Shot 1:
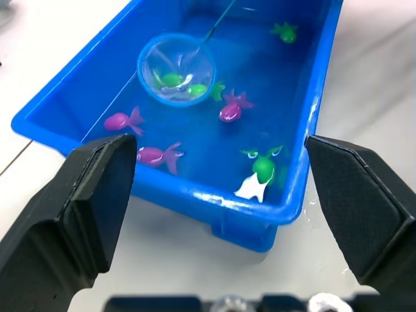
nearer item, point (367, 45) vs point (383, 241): point (383, 241)
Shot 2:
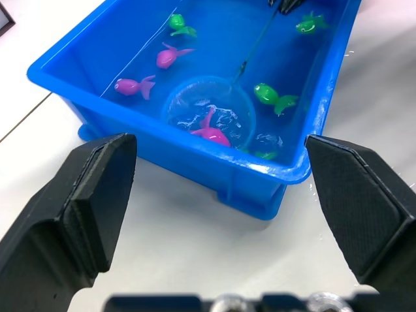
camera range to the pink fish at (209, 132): 0.207 m
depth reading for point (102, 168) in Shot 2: 0.064 m
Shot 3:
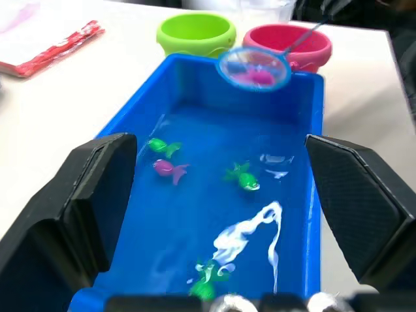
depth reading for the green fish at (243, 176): 0.249 m
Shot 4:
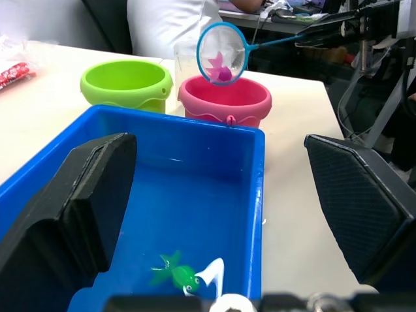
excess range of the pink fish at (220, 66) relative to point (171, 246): 0.073 m
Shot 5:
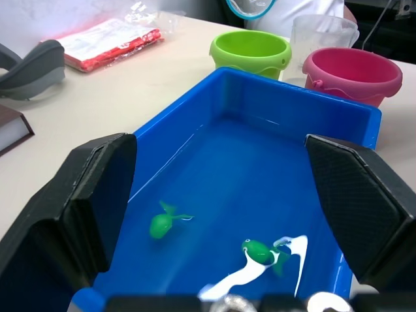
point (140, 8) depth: 0.667 m
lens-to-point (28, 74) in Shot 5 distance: 0.360 m
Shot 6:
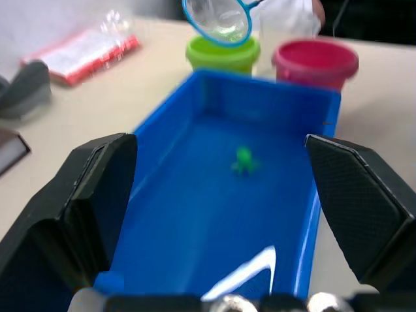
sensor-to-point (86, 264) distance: 0.062 m
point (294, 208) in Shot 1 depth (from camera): 0.136 m
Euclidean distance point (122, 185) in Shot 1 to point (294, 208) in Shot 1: 0.095 m
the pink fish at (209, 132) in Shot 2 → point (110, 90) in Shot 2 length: 0.110 m
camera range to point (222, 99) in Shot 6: 0.349 m
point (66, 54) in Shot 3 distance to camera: 0.491 m
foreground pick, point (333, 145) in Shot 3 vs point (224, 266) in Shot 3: point (333, 145) in Shot 3
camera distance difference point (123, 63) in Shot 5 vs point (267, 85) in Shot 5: 0.220 m
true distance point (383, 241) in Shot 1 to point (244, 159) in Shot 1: 0.159 m
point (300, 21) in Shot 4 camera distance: 0.917 m
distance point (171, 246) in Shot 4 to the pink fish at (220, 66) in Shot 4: 0.200 m
